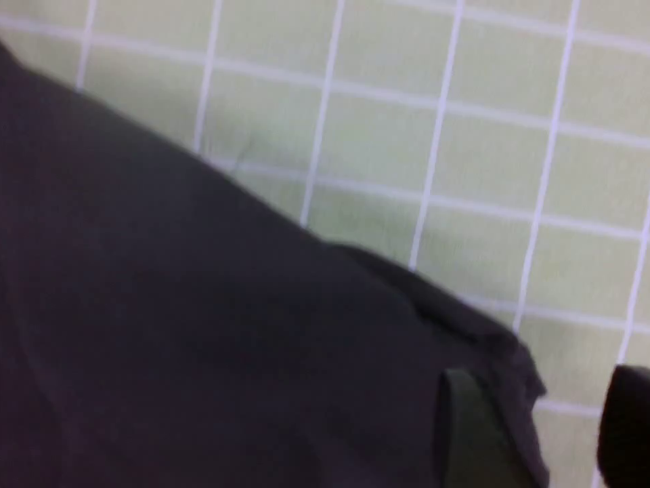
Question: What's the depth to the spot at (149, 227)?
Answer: approximately 23.0 cm

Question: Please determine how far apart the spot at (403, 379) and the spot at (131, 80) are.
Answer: approximately 15.4 cm

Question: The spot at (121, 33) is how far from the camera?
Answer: approximately 23.2 cm

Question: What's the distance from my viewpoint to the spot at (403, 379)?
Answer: approximately 23.8 cm

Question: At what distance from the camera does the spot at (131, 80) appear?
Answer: approximately 23.3 cm

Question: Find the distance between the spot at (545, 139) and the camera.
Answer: approximately 24.6 cm

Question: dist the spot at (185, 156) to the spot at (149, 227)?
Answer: approximately 3.0 cm

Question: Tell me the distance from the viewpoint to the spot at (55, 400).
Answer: approximately 23.0 cm

